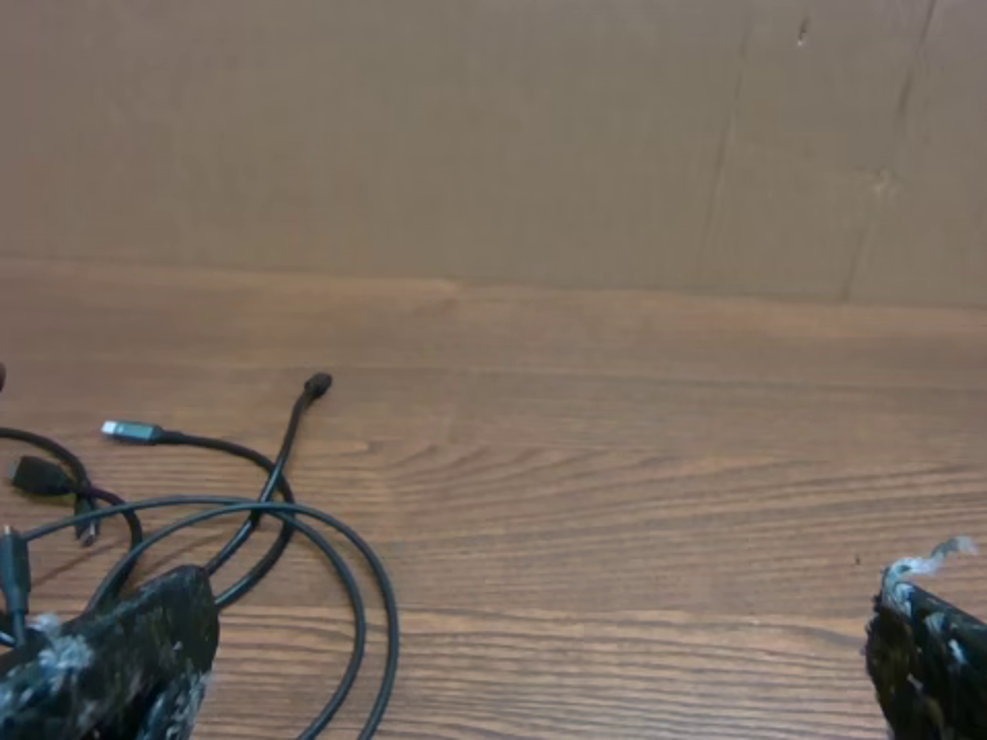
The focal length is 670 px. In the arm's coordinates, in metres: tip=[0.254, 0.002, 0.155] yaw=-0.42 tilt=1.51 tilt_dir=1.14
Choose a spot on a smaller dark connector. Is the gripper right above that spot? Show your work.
Smaller dark connector: pixel (13, 556)
Going straight down, the gripper lands: below the image
Gap right in the image ≈ -0.198 m
Gap up in the image ≈ 0.119 m
Image right, in the arm's axes = (cos(yaw), sin(yaw)) = (cos(-0.42), sin(-0.42)) = (0.913, -0.408)
Image up, in the arm's axes = (-sin(yaw), cos(yaw)) = (0.408, 0.913)
Move = gap right × image right + gap up × image up = -0.198 × (0.913, -0.408) + 0.119 × (0.408, 0.913) = (-0.132, 0.189) m
New position = tip + move = (0.254, 0.002) + (-0.132, 0.189) = (0.122, 0.191) m
Length of the move = √((-0.132)² + 0.189²) = 0.231 m
Lined up (within 0.02 m)? 0.231 ≥ 0.02, so no
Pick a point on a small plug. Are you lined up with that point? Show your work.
Small plug: pixel (136, 432)
Going straight down, the gripper lands: below the image
Gap right in the image ≈ -0.225 m
Gap up in the image ≈ 0.244 m
Image right, in the arm's axes = (cos(yaw), sin(yaw)) = (cos(-0.42), sin(-0.42)) = (0.913, -0.408)
Image up, in the arm's axes = (-sin(yaw), cos(yaw)) = (0.408, 0.913)
Move = gap right × image right + gap up × image up = -0.225 × (0.913, -0.408) + 0.244 × (0.408, 0.913) = (-0.106, 0.315) m
New position = tip + move = (0.254, 0.002) + (-0.106, 0.315) = (0.148, 0.317) m
Length of the move = √((-0.106)² + 0.315²) = 0.332 m
Lined up (within 0.02 m)? 0.332 ≥ 0.02, so no
